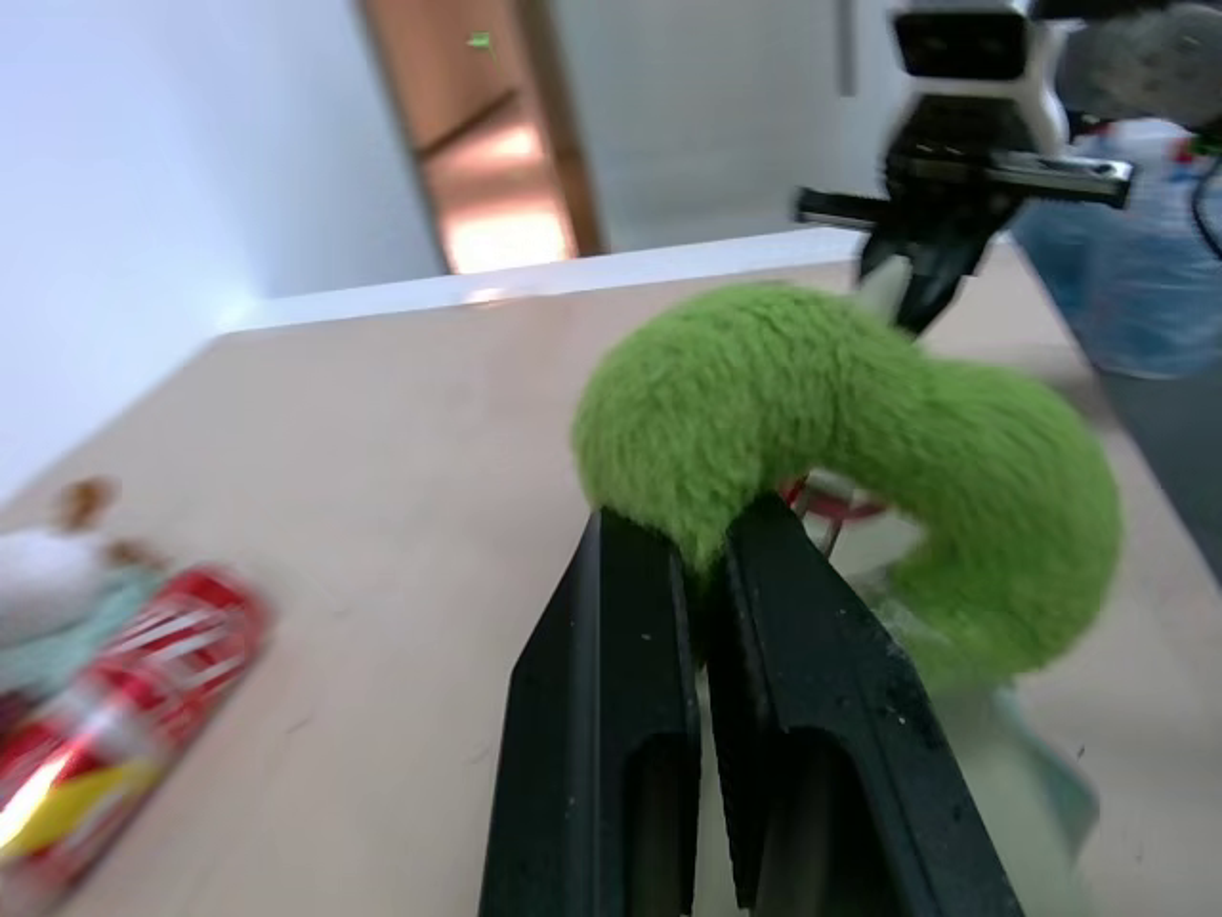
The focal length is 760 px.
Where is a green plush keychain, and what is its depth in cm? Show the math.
Pixel: (841, 440)
Edge pixels: (613, 348), (1102, 597)
Span in the image = √((1102 - 613)² + (597 - 348)²) = 549 px
Actual span ≈ 6.0 cm
Distance from the camera = focal length · actual span / span in the image = 760 · 6.0 / 549 = 8.3 cm
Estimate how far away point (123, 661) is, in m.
0.314
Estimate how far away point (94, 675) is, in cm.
30.9
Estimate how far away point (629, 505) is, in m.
0.076
